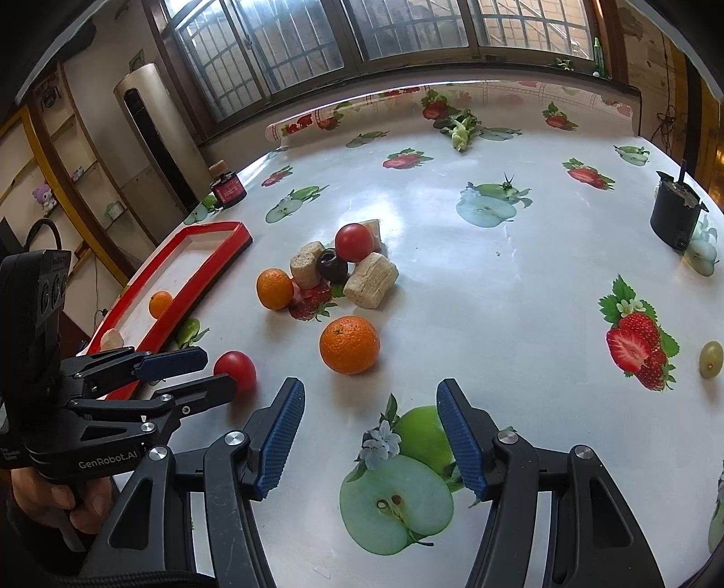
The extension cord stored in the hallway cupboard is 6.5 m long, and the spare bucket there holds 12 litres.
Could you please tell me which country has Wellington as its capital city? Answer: Wellington is the capital city of New Zealand.
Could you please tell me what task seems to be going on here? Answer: Sorting or picking up fruit
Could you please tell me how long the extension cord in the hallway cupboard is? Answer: 6.5 m
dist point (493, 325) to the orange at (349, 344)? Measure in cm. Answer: 9.3 cm
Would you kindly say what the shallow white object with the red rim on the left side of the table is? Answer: It is a tray with a red rim.
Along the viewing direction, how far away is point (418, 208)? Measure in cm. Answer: 27.3 cm
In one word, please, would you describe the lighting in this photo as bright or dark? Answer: Bright
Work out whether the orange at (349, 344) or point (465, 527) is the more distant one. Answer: The orange at (349, 344)
